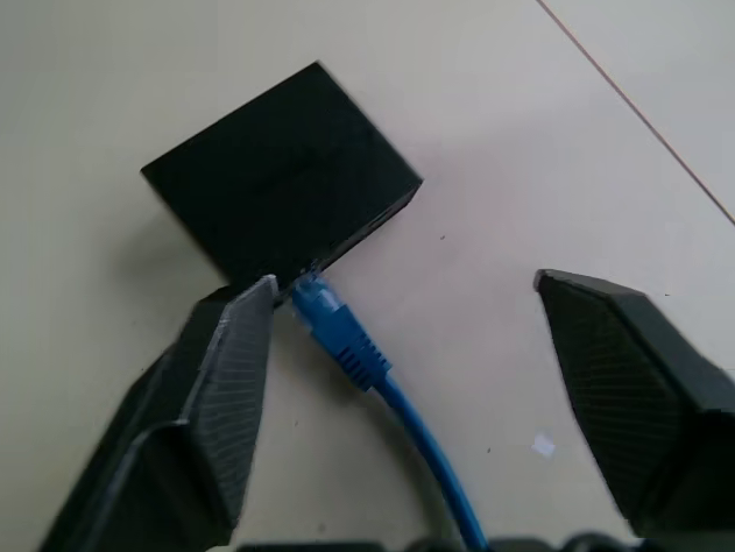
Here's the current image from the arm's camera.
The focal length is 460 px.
| depth of pixel [443, 402] | 14.0cm. |
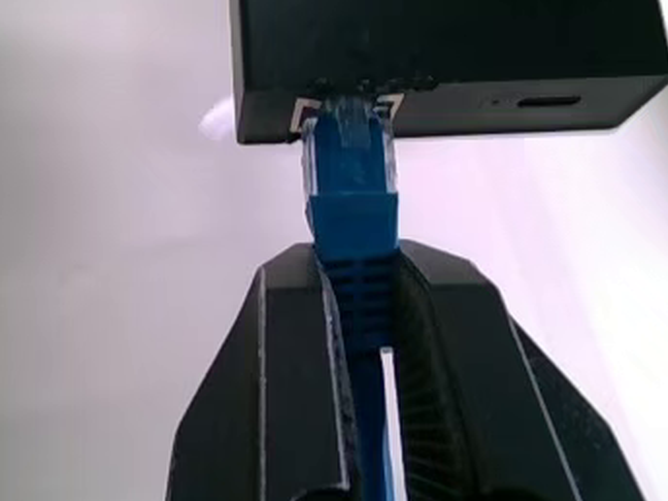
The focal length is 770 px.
| depth of pixel [367, 313] | 9.4cm. |
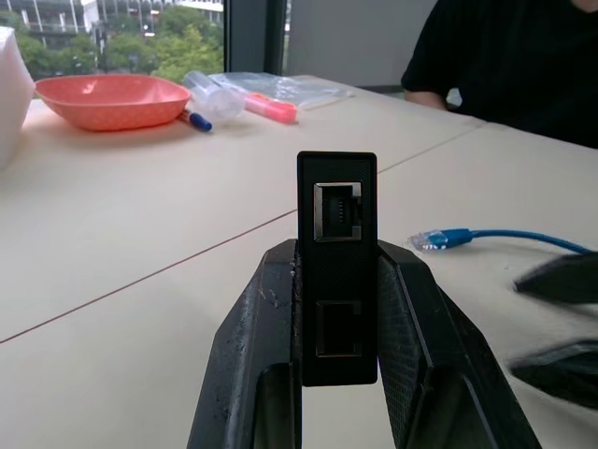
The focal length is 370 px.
| depth of the small flat matte-black rectangular box near [336, 266] | 8.6cm. |
